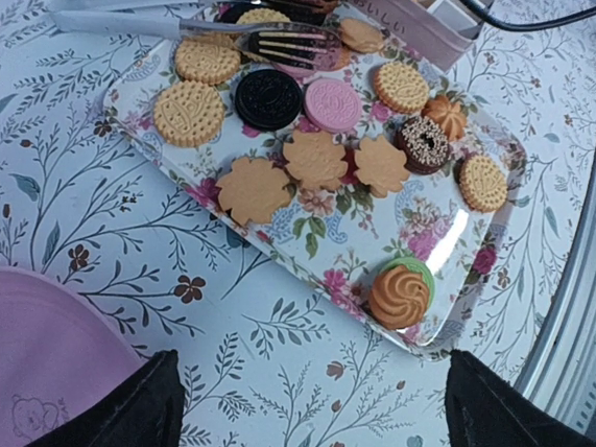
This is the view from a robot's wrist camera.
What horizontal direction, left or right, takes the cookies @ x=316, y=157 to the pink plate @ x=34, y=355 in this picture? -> left
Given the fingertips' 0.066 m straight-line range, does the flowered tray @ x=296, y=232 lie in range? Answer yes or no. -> no
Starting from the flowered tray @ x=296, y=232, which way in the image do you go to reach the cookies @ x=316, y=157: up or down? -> up
